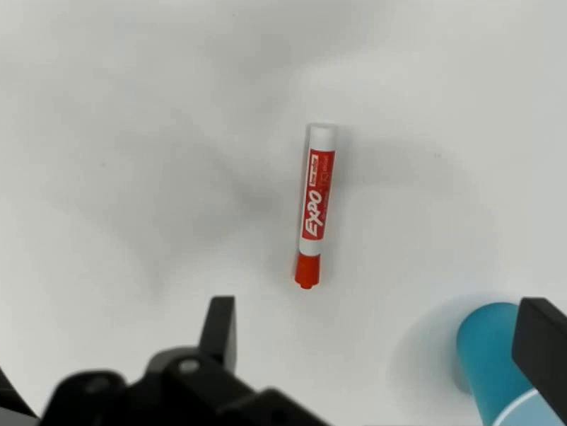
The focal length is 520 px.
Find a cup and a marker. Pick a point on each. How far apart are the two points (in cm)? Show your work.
Cup: pixel (492, 354), depth ≈ 36.6 cm
Marker: pixel (318, 205), depth ≈ 35.5 cm
Offset across the image ≈ 16.2 cm
Depth offset = 36.6 - 35.5 = 1.1 cm
Total distance = sqrt(offset across the image^2 + depth offset^2) = sqrt(16.2^2 + 1.1^2) = 16.2 cm
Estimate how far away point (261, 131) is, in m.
0.349
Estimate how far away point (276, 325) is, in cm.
41.3
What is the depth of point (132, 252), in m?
0.383
